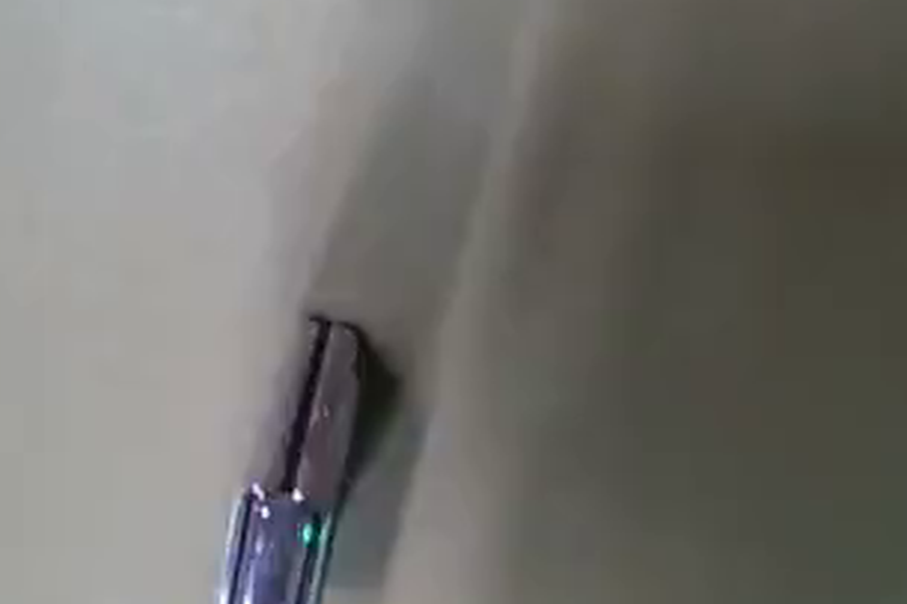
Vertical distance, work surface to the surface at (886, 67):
0.0cm
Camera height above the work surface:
25.1cm
